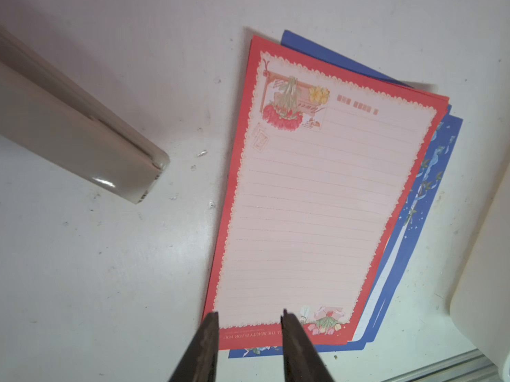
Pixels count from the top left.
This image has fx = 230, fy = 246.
[INFO] est. length of the red-bordered sheet: 25.1 cm
[INFO] depth of the grey stapler: 10.9 cm
[INFO] camera depth of the red-bordered sheet: 20.2 cm
